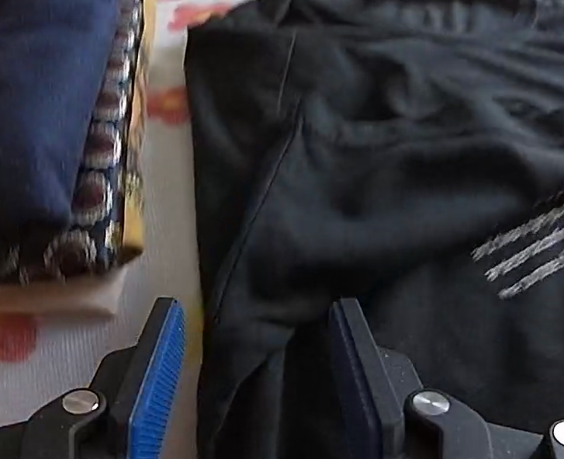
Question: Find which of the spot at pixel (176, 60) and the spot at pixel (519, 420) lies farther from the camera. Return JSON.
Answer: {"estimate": "spot at pixel (176, 60)"}

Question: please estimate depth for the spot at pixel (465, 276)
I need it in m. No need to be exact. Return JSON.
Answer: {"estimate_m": 0.17}

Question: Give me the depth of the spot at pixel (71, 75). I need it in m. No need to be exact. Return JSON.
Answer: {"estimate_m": 0.13}

